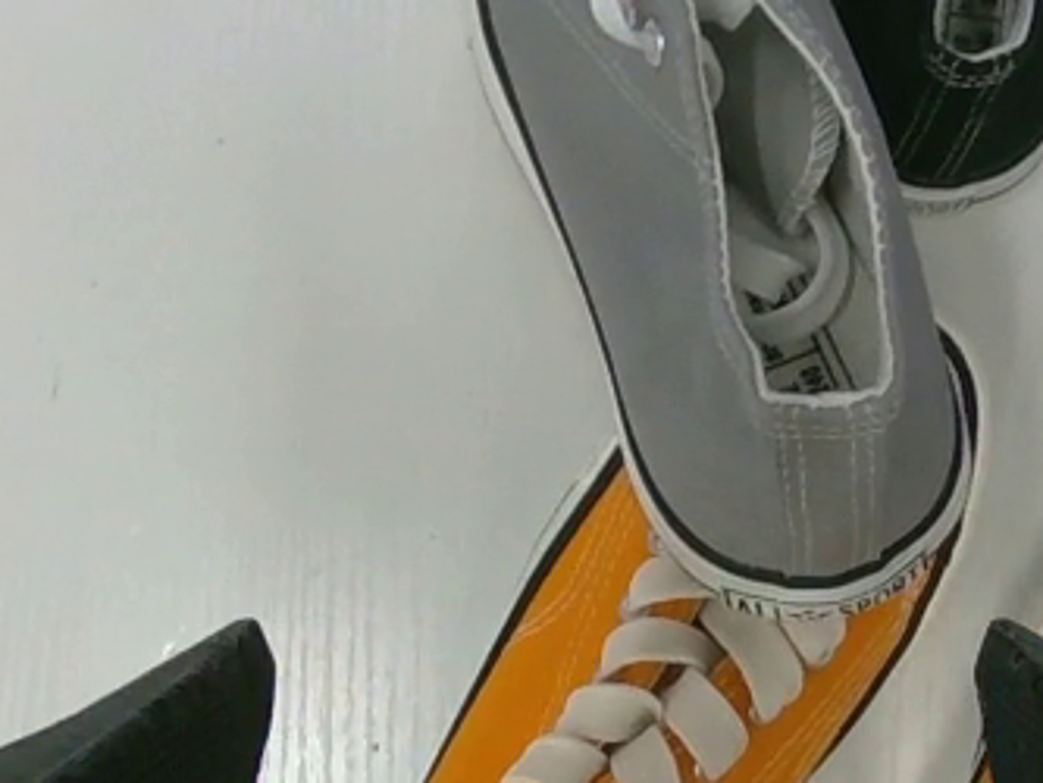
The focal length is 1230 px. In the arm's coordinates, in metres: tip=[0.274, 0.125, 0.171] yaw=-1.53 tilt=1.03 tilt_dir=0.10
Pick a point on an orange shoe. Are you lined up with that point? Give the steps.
Orange shoe: pixel (643, 725)
Going straight down, the gripper lands at: (667, 662)
Offset right in the image ≈ -0.005 m
Offset up in the image ≈ -0.012 m
Image right, in the arm's axes = (cos(yaw), sin(yaw)) = (cos(-1.53), sin(-1.53)) = (0.041, -0.999)
Image up, in the arm's axes = (-sin(yaw), cos(yaw)) = (0.999, 0.041)
Move = offset right × image right + offset up × image up = -0.005 × (0.041, -0.999) + (-0.012) × (0.999, 0.041) = (-0.012, 0.005) m
Target = tip + move = (0.274, 0.125) + (-0.012, 0.005) = (0.262, 0.130) m
Length of the move = √((-0.012)² + 0.005²) = 0.013 m
Lined up (within 0.02 m)? 0.013 < 0.02, so yes
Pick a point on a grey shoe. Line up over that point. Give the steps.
Grey shoe: pixel (678, 92)
Going straight down, the gripper lands at: (667, 662)
Offset right in the image ≈ 0.004 m
Offset up in the image ≈ 0.109 m
Image right, in the arm's axes = (cos(yaw), sin(yaw)) = (cos(-1.53), sin(-1.53)) = (0.041, -0.999)
Image up, in the arm's axes = (-sin(yaw), cos(yaw)) = (0.999, 0.041)
Move = offset right × image right + offset up × image up = 0.004 × (0.041, -0.999) + 0.109 × (0.999, 0.041) = (0.109, 0.000) m
Target = tip + move = (0.274, 0.125) + (0.109, 0.000) = (0.383, 0.125) m
Length of the move = √(0.109² + 0.000²) = 0.109 m
Lined up already (within 0.02 m)? 0.109 ≥ 0.02, so no
